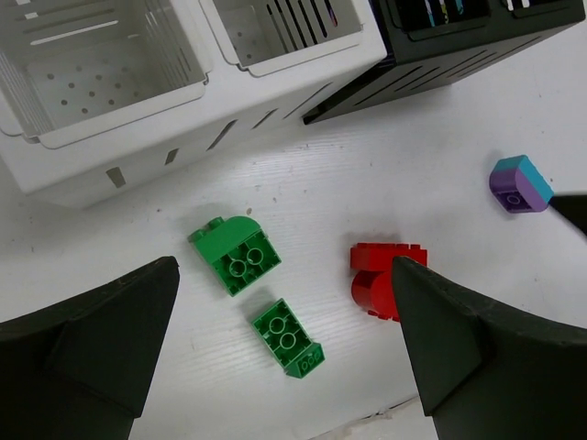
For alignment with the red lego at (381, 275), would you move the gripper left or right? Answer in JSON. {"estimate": "right"}
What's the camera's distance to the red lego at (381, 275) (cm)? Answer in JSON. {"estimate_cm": 31.1}
